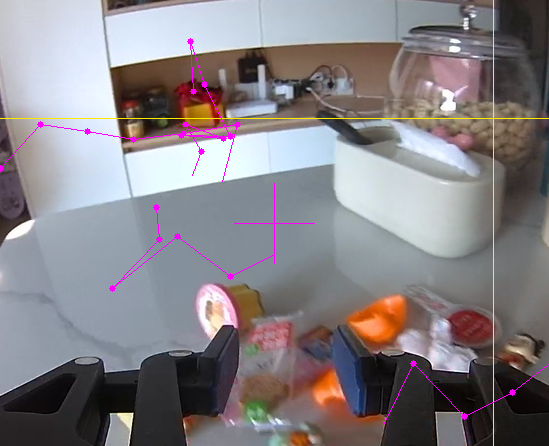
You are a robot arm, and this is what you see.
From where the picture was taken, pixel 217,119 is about 1653 mm away.
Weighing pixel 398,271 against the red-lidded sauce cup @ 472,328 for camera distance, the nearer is the red-lidded sauce cup @ 472,328.
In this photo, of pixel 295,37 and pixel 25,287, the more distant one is pixel 295,37.
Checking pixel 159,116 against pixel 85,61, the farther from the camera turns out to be pixel 159,116.
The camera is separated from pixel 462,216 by 457 mm.
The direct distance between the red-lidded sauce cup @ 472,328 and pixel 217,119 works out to 1464 mm.
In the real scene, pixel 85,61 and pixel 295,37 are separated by 791 mm, point to point.
